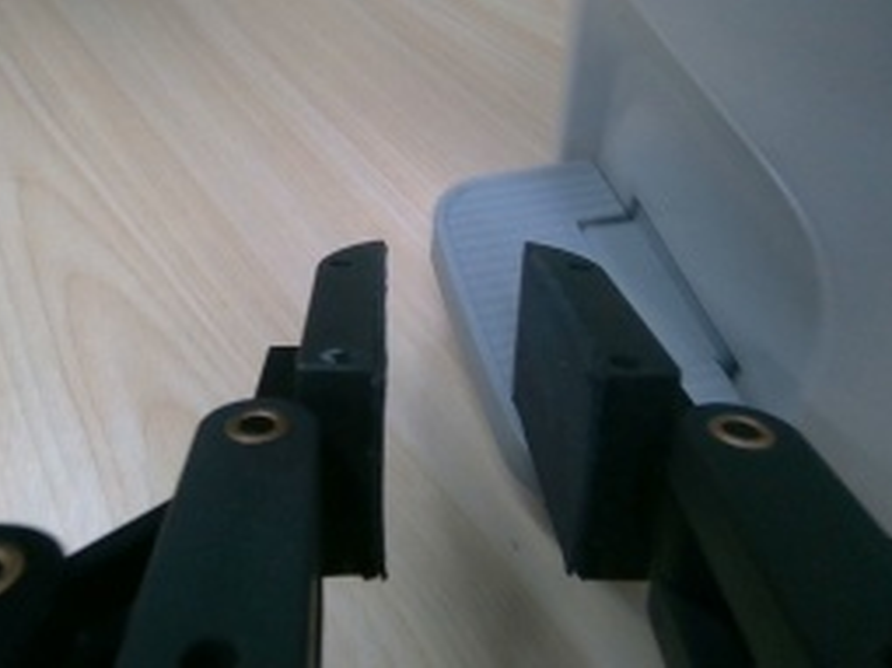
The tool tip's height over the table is 1.9 in.
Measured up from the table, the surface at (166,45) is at 0.0 in.
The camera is 5.4 in above the table.
